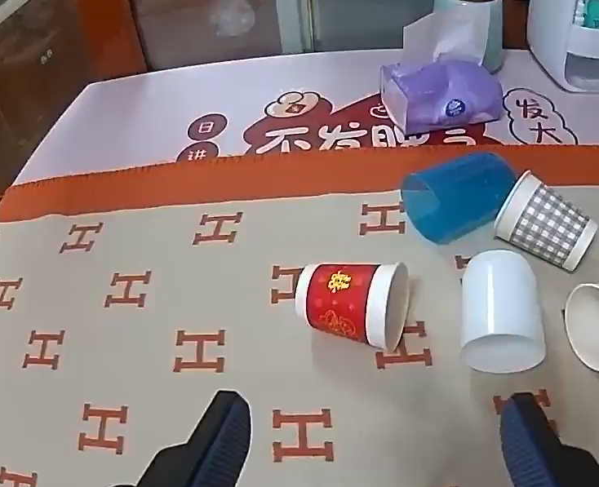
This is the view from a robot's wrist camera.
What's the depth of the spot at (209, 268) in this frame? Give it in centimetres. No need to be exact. The spot at (209, 268) sits about 50 centimetres away.
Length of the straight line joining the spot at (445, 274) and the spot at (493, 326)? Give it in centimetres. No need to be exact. I'd say 11 centimetres.
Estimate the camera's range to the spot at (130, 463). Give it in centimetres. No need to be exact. Looks like 37 centimetres.
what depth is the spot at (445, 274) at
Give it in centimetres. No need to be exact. Estimated at 46 centimetres.
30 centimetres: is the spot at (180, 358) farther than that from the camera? Yep.
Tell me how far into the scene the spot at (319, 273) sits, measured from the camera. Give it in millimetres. About 408 millimetres.
